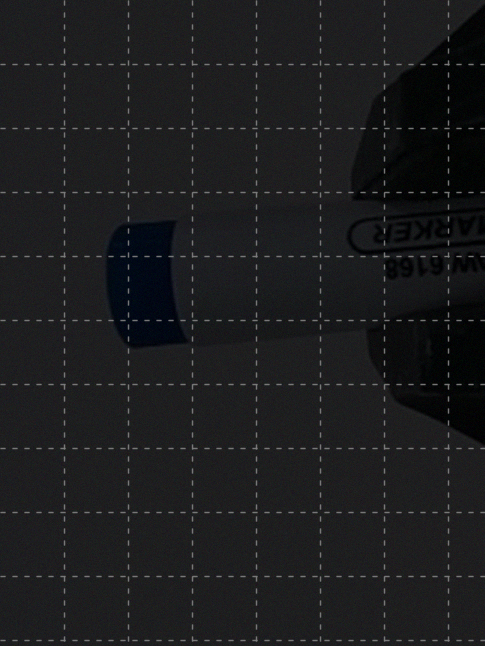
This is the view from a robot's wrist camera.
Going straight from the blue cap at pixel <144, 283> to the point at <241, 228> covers 11 millimeters.
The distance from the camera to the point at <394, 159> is 81 millimeters.
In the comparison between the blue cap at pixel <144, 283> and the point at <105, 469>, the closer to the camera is the blue cap at pixel <144, 283>.
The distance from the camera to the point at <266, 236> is 95 millimeters.
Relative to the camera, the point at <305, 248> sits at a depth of 93 millimeters.
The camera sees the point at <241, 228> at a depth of 97 millimeters.
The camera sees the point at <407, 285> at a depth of 90 millimeters.
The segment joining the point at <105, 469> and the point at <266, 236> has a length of 428 millimeters.
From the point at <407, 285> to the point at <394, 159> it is 14 millimeters.
